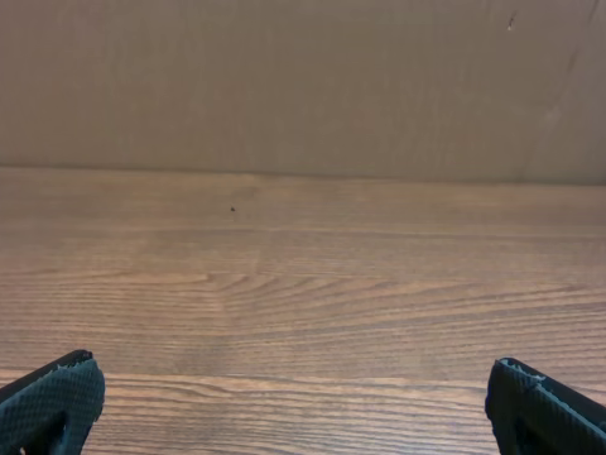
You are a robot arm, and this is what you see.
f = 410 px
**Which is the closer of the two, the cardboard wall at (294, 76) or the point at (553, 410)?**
The point at (553, 410).

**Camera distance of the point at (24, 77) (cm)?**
54.1 centimeters.

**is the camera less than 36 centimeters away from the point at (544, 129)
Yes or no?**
No.

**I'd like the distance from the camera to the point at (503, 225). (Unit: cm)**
51.6 centimeters.

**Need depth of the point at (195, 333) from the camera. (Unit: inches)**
13.1 inches.

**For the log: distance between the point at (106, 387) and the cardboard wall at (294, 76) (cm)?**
42.2 centimeters.

